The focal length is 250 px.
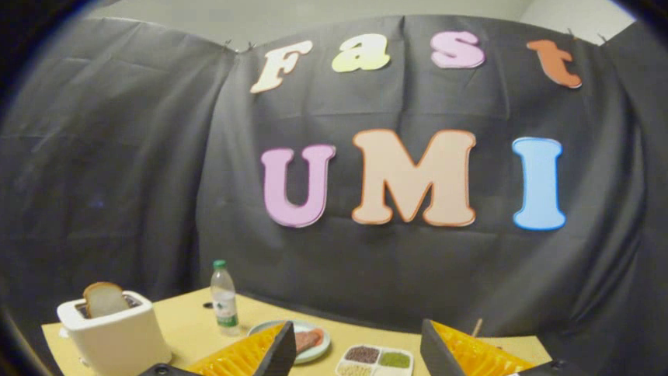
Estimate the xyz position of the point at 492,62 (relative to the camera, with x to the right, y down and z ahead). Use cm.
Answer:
(49.4, -51.2, 63.1)

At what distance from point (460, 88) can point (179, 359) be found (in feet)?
3.657

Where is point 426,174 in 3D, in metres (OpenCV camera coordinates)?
(0.251, -0.048, 0.671)

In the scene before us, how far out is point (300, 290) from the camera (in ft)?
2.619

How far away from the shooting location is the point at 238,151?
1.010 metres

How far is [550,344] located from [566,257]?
0.299m

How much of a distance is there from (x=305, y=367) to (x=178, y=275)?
0.844 metres

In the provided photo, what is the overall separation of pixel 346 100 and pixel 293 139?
0.785 ft

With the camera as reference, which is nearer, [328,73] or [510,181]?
[510,181]

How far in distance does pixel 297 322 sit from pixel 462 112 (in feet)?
2.715

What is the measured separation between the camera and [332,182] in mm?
793

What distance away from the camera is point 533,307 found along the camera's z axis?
47.4 cm

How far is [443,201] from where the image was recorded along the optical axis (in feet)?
2.097

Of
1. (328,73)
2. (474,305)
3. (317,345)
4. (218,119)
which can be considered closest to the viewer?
(317,345)

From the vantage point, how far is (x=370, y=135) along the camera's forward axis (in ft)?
2.486

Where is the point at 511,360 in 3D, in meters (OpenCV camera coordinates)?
(0.074, 0.081, 0.063)

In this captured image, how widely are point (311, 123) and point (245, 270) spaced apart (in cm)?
67.9

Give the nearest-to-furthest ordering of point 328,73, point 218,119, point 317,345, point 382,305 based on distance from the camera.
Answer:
point 317,345, point 382,305, point 328,73, point 218,119

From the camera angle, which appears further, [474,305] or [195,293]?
[195,293]

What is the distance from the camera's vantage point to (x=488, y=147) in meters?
0.610

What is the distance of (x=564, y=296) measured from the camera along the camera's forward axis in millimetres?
435

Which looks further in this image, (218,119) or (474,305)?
(218,119)

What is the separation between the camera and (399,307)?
65.0cm
